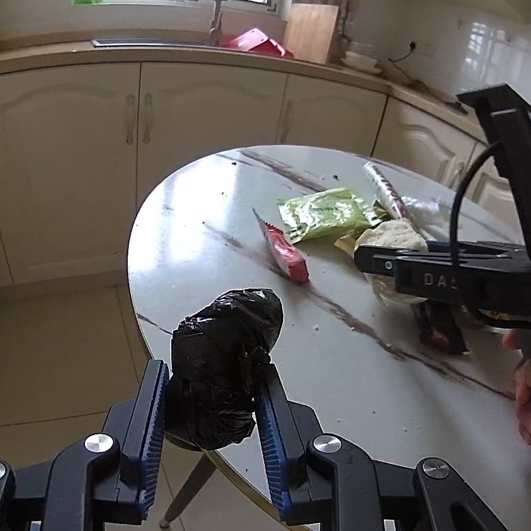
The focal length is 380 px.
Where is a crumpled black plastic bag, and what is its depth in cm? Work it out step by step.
Location: (225, 359)
Opposite edges: (170, 353), (265, 378)
Size in pixels = √((265 − 170)² + (378 − 353)²) = 98 px
Physical size ≈ 3.0 cm
Distance = focal length × physical size ÷ size in pixels = 380 × 3.0 ÷ 98 = 11.6 cm
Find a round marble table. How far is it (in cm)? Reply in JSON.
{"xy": [208, 236], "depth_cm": 32.4}
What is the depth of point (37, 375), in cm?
100.9
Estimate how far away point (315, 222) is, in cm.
33.3
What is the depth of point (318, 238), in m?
0.343
